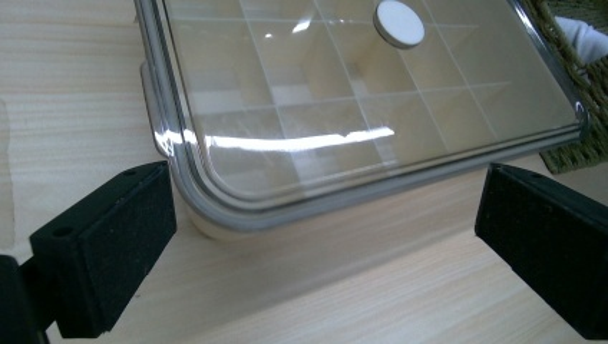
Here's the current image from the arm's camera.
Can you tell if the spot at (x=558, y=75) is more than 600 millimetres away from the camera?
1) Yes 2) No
2

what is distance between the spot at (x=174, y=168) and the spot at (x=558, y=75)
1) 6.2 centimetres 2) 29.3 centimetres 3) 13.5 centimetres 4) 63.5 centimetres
2

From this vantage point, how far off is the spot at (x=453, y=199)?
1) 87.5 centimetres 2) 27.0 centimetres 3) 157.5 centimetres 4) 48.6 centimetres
2

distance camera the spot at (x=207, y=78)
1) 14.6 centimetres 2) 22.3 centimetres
2

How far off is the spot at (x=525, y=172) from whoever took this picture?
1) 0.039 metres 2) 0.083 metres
2

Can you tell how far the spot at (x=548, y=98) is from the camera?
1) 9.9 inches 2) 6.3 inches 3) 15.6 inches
1

